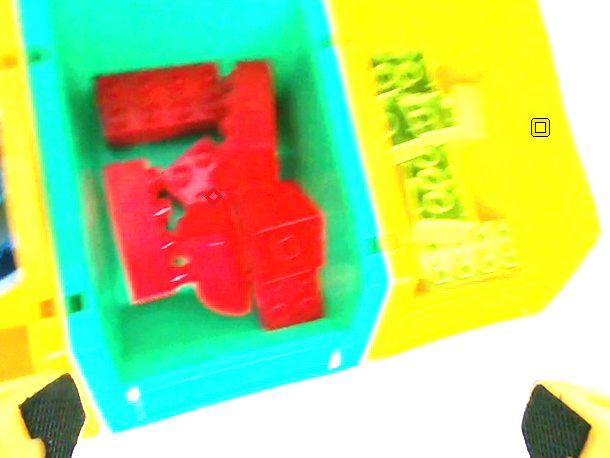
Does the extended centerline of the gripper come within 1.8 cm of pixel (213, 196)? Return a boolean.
false
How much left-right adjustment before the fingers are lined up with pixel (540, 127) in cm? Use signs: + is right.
12.6
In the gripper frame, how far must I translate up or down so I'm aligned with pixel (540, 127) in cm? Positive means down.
-1.9
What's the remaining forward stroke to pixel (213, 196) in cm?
13.9
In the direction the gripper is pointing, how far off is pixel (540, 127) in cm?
16.8
